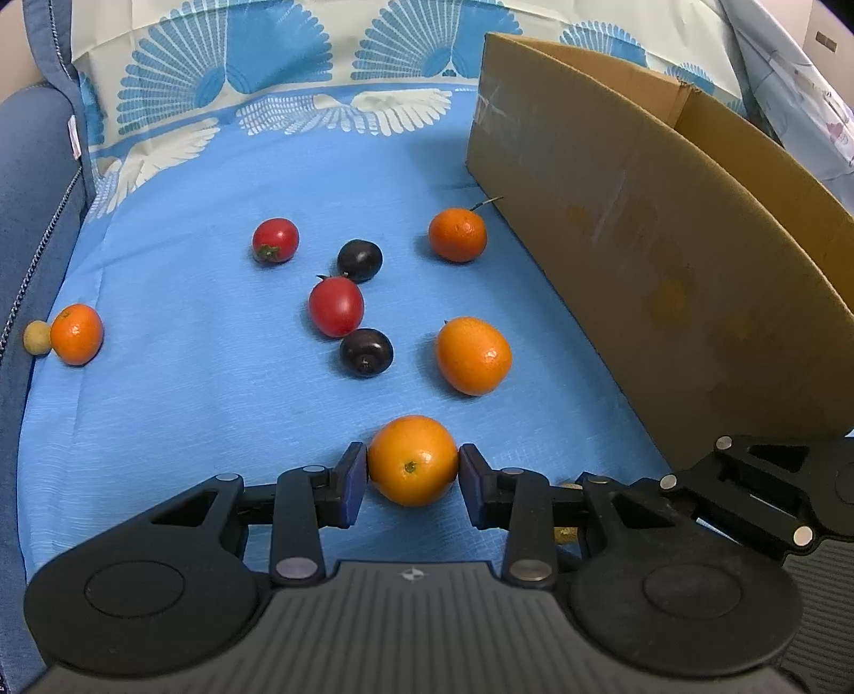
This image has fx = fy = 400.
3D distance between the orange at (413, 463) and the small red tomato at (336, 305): 10.7 centimeters
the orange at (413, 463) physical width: 3.4 centimeters
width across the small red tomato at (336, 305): 3.1 centimeters
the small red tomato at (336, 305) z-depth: 21.1 centimeters
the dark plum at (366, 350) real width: 2.7 centimeters
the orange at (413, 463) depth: 13.7 centimeters
